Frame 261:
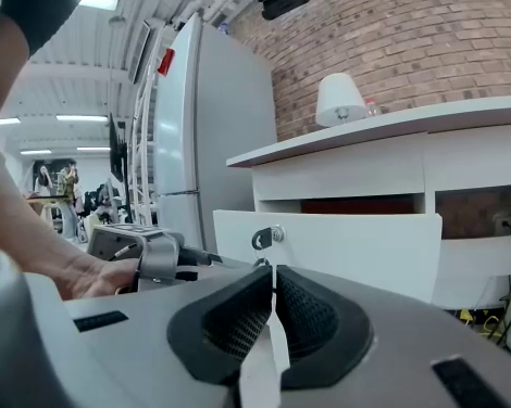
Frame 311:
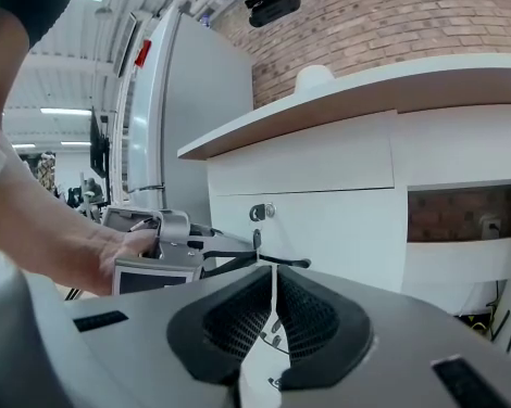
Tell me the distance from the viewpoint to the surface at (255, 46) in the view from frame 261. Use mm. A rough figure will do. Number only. 954
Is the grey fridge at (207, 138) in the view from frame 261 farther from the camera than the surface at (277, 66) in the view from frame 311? nope
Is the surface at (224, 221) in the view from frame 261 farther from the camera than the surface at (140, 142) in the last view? nope
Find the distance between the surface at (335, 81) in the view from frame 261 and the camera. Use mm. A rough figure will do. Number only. 463
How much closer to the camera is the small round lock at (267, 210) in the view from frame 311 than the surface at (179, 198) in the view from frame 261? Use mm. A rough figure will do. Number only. 324
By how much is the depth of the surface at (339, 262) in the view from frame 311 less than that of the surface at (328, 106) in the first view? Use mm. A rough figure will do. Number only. 306
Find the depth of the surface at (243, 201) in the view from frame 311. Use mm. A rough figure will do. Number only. 268
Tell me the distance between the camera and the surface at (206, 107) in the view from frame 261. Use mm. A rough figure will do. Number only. 555
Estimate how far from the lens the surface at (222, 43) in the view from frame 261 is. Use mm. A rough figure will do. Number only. 566
